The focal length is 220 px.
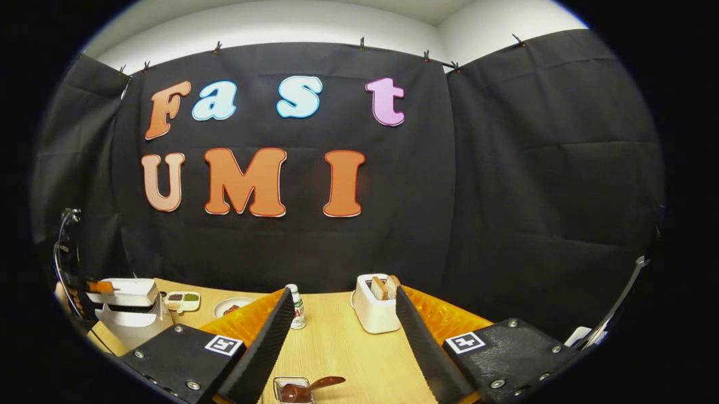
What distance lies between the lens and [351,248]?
2.862 feet

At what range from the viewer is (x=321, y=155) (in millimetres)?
800

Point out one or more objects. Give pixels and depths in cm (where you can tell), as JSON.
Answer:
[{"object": "wooden spoon", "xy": [313, 386]}, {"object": "plate", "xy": [222, 309], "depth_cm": 54.8}, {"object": "toaster", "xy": [375, 303], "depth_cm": 50.3}, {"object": "rice cooker", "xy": [126, 305]}, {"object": "bottle", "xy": [299, 310]}, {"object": "wooden table", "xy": [341, 352], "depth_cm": 43.7}]

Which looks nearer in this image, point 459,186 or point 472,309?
point 472,309

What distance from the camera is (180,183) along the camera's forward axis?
0.664 meters

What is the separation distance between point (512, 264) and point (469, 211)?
1.153 ft

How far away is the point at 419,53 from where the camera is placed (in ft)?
3.208

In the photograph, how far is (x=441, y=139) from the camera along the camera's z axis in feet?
3.064

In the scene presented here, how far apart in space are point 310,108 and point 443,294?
1157 millimetres

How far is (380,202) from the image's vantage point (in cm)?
87.8

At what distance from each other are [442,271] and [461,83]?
114.6 centimetres

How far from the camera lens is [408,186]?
2.959 feet

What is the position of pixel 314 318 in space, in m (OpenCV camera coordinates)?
(-0.141, 0.439, 0.600)

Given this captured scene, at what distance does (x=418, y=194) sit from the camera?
91.9 cm

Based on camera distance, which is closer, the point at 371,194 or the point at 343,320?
the point at 343,320

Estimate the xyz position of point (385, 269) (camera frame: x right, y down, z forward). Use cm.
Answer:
(12.2, 34.7, 92.5)

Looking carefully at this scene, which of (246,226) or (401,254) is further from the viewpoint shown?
(401,254)

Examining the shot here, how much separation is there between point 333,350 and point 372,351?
4.11 inches
